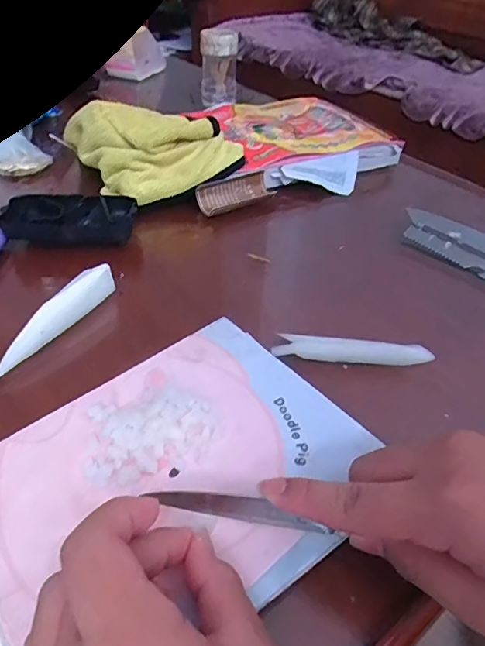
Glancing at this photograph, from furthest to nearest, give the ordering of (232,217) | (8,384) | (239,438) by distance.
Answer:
(232,217) > (8,384) > (239,438)

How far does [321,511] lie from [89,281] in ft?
0.769

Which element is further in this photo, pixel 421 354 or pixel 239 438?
pixel 421 354

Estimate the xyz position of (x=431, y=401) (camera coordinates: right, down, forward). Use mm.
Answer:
(123, 51, 302)

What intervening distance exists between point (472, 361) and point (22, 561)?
30.8 cm

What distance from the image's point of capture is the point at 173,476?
0.796 feet

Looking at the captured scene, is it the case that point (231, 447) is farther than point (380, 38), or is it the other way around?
point (380, 38)

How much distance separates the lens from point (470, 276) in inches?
15.89

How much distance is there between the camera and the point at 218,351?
0.308 meters

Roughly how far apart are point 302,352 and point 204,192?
0.757 ft

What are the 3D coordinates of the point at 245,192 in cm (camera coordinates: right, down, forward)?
(0.3, -13.6, 48.4)

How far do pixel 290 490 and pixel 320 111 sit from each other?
0.533 meters

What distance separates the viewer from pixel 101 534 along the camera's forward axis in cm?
15.6

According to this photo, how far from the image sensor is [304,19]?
60.91 inches

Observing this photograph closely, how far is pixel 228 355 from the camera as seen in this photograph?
1.002ft

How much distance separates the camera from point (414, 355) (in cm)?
31.7

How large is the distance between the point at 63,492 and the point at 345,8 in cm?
169.6

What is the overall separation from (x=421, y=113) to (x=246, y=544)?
1019 millimetres

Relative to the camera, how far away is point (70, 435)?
0.254 m

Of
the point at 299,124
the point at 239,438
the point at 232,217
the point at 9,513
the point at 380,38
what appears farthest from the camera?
the point at 380,38

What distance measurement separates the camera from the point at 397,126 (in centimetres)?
103.6

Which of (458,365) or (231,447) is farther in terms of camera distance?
(458,365)

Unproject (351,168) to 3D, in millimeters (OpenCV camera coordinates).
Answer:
(120, -171, 513)
